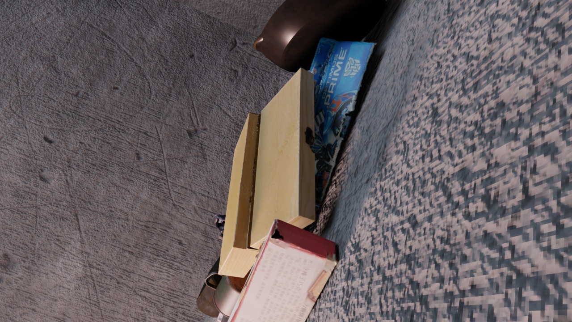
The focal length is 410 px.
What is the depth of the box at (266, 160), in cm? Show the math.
Edge pixels: (302, 69), (222, 275)
True size ≈ 34.3 cm
Apparent size = sqrt((302 - 222)^2 + (275 - 69)^2) = 221 px
Distance from the camera = focal length * true size / apparent size = 410 * 34.3 / 221 = 63.6 cm
